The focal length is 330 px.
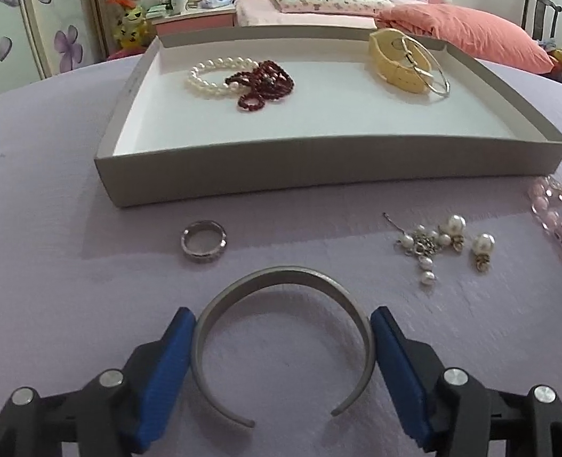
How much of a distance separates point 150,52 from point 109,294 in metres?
0.223

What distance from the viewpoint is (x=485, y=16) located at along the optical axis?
3.226 feet

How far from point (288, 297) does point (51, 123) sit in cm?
26.4

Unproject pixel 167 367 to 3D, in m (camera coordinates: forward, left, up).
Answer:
(0.081, 0.031, -0.038)

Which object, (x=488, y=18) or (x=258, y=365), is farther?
(x=488, y=18)

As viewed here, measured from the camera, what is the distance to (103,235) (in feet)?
0.506

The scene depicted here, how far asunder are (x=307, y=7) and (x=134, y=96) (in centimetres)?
162.4

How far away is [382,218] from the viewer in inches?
6.53

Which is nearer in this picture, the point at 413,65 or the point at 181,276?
the point at 181,276

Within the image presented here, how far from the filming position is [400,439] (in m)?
0.097

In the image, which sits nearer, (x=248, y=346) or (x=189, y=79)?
(x=248, y=346)

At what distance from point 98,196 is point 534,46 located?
5.290 feet

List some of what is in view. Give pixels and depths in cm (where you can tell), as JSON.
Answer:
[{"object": "thin silver bangle", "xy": [438, 84]}, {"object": "patterned ring", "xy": [205, 241]}, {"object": "grey tray", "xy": [328, 167], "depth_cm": 16.6}, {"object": "dark red bead bracelet", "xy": [267, 80]}, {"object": "pearl bracelet", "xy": [208, 77]}, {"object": "yellow watch", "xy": [397, 62]}]

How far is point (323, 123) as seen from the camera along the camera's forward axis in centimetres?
22.0

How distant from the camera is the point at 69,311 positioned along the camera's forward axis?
126mm

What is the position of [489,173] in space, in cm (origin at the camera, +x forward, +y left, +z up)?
(18.9, -14.2, 3.8)

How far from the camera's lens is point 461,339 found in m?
0.122

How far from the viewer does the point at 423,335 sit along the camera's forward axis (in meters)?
0.124
